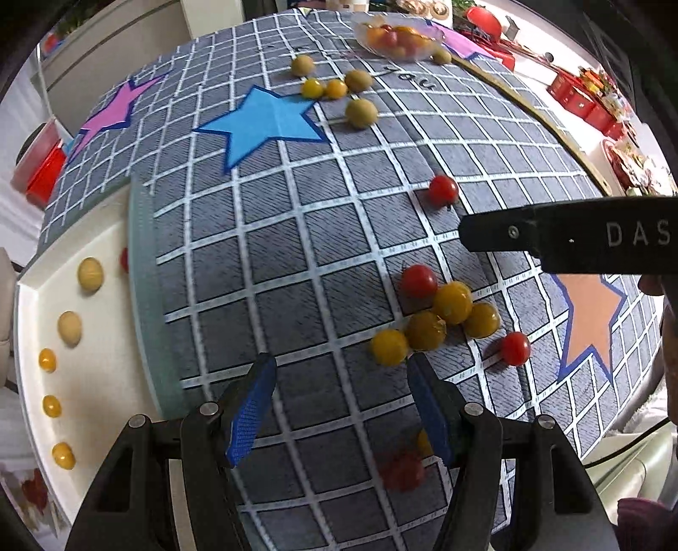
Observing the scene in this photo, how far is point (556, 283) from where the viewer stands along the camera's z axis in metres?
0.157

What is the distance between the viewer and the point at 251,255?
15.4 cm

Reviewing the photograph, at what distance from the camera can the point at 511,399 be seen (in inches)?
5.23

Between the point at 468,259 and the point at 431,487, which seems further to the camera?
the point at 468,259

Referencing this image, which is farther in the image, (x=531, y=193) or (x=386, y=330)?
(x=531, y=193)

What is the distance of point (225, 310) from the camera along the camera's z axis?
0.472ft

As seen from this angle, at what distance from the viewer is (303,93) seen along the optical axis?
19.2 cm

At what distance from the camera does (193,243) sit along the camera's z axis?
0.154 m

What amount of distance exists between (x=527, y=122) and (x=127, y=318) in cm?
45.6

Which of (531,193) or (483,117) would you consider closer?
(531,193)

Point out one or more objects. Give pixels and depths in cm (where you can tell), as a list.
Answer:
- white tray (106,373)
- grey checked tablecloth (296,237): 15.7 cm

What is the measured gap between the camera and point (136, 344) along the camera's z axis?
131 millimetres

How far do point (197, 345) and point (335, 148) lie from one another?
169 millimetres

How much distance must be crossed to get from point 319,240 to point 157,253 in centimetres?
11.8

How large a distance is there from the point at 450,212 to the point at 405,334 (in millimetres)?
94

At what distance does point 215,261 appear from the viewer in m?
0.152

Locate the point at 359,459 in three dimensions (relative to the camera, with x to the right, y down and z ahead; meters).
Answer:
(0.010, 0.095, 0.124)

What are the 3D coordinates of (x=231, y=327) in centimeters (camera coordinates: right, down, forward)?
(-6.4, 2.2, 14.1)
